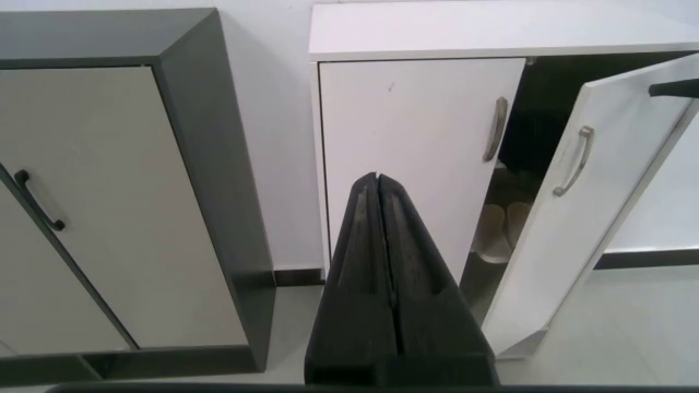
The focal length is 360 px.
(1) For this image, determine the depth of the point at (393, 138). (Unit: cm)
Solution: approximately 44.0cm
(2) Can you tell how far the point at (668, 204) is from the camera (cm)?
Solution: approximately 96.0cm
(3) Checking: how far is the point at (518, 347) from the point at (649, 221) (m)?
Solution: approximately 0.558m
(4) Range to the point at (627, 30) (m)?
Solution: approximately 0.442m
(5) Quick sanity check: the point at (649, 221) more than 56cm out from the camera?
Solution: yes
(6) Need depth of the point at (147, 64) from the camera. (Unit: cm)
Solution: approximately 37.6cm
